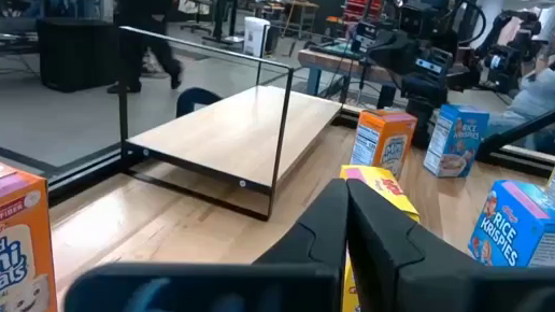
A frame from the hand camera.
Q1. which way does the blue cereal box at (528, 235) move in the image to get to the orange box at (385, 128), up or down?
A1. Up.

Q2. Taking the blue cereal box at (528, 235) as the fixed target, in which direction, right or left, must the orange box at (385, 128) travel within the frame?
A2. Right.

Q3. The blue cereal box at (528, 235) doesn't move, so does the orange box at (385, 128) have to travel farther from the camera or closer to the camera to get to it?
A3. Closer.

